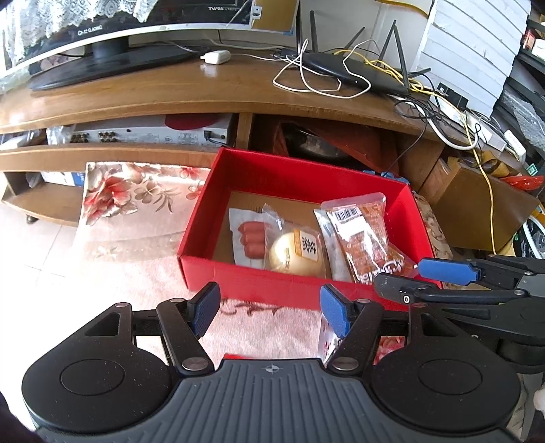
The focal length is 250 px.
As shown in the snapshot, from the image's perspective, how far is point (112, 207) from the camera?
321 millimetres

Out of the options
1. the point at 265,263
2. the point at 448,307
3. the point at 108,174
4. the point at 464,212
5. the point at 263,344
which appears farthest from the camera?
the point at 464,212

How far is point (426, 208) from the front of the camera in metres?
0.414

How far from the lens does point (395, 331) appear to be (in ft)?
0.287

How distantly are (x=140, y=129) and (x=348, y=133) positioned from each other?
1.259ft

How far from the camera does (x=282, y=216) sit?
1.183ft

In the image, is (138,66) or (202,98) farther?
(138,66)

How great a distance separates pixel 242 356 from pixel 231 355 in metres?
0.011

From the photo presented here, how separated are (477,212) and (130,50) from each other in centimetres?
95.9

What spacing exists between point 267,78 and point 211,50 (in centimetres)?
24.9

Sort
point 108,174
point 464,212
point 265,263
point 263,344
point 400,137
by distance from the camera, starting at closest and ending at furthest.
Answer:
point 263,344
point 265,263
point 108,174
point 464,212
point 400,137

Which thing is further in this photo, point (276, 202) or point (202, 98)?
point (276, 202)

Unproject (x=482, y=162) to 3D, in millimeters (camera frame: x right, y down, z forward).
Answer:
(455, -145, 396)

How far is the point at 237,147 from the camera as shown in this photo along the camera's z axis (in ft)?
1.319

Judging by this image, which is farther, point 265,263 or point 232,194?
point 232,194

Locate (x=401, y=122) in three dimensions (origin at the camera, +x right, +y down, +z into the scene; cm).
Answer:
(21.9, -18.1, 36.3)

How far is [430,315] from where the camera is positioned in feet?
0.264

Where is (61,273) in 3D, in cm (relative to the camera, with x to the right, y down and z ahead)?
(-55.2, 11.4, 49.1)

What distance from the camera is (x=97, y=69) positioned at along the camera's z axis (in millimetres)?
369

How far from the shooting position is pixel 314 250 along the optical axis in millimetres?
276

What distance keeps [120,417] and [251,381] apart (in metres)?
0.033

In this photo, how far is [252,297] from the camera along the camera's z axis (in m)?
0.263

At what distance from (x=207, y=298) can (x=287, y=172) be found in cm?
26.8
